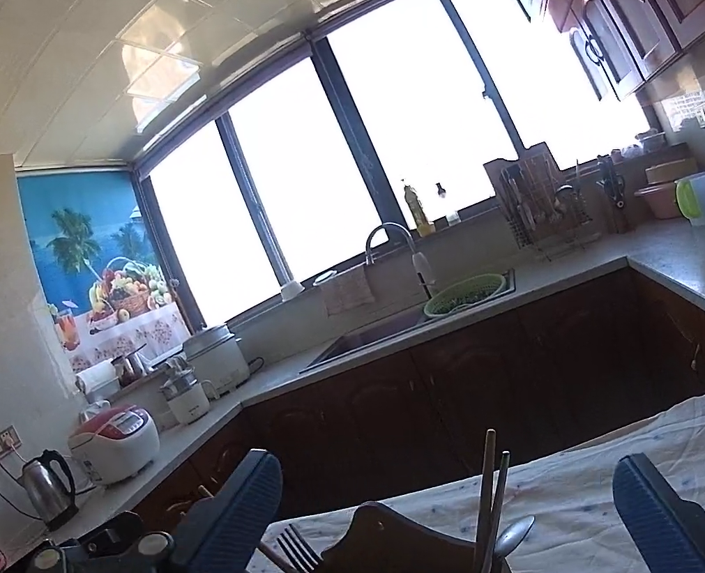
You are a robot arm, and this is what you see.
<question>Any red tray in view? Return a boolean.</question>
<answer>False</answer>
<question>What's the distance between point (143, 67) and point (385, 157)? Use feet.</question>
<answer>Roughly 3.8 feet</answer>
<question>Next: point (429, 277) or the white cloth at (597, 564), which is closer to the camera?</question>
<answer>The white cloth at (597, 564)</answer>
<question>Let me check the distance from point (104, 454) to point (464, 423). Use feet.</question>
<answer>Roughly 3.7 feet</answer>
